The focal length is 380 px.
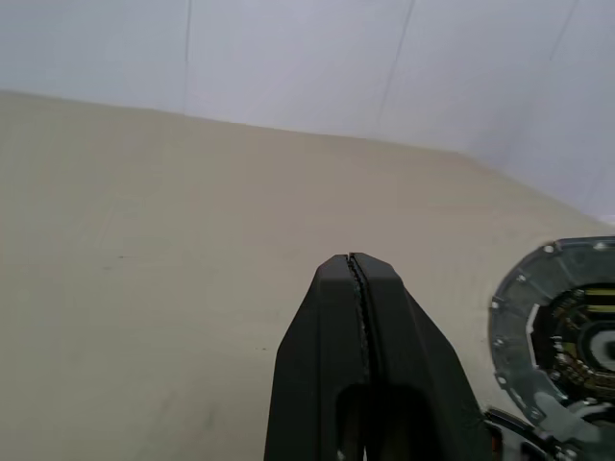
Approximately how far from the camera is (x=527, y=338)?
0.500 ft

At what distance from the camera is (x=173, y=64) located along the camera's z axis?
56.1 cm

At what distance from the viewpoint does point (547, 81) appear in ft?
2.76

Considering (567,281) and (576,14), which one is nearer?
(567,281)

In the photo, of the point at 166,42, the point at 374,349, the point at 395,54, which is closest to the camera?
the point at 374,349

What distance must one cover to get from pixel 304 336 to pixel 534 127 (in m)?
1.02

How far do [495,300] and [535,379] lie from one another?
0.112ft

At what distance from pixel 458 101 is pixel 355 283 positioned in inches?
32.61

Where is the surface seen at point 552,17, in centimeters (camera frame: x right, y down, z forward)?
(50.7, -45.8, 78.1)

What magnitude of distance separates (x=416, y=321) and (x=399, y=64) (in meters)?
0.74

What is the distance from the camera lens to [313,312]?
0.235ft

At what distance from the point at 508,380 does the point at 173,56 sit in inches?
23.24

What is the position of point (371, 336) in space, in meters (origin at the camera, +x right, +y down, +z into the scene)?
(0.011, 0.017, 0.065)

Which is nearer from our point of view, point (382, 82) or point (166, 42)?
point (166, 42)

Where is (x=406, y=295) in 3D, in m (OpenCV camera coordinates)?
(0.019, 0.011, 0.073)

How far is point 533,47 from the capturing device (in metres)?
0.80

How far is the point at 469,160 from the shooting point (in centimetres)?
83.5

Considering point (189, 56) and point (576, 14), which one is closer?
point (189, 56)

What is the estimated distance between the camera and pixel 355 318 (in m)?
0.07

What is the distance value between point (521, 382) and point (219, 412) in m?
0.12

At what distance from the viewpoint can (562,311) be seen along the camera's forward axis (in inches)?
5.73

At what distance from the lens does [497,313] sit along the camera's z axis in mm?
160

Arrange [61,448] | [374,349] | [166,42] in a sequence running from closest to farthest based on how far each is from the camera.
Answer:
[374,349] < [61,448] < [166,42]
